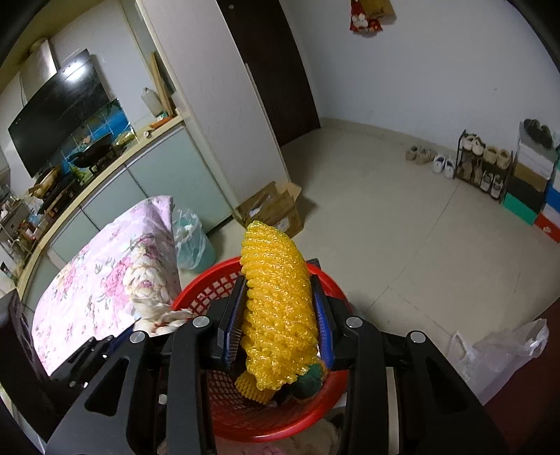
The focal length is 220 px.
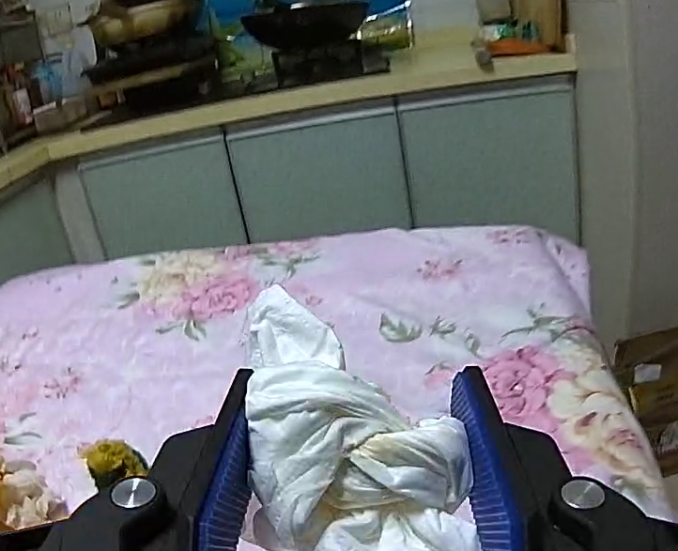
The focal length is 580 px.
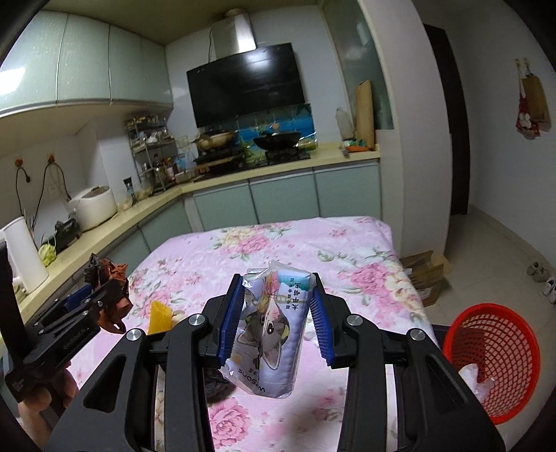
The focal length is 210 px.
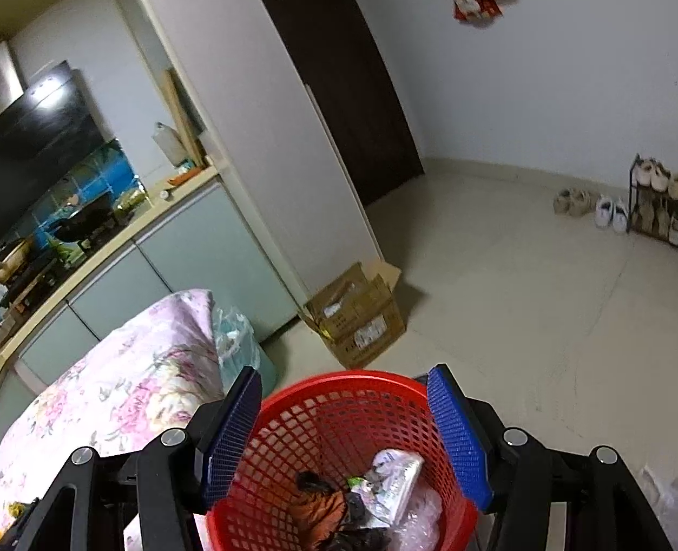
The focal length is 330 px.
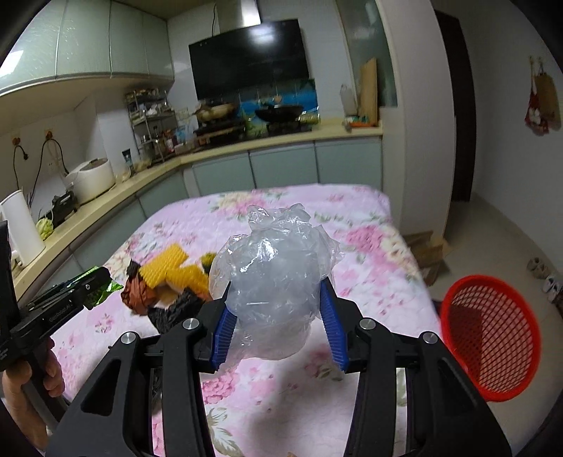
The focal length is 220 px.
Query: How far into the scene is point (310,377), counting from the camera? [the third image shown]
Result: 7.8 inches
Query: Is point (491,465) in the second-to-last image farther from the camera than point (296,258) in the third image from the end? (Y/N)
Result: N
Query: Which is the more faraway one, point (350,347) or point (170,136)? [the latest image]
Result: Point (170,136)
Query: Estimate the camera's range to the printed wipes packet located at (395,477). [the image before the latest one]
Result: 10.0 inches
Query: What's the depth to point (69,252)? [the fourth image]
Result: 50.2 inches
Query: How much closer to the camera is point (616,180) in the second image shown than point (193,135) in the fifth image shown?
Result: 19.9 inches
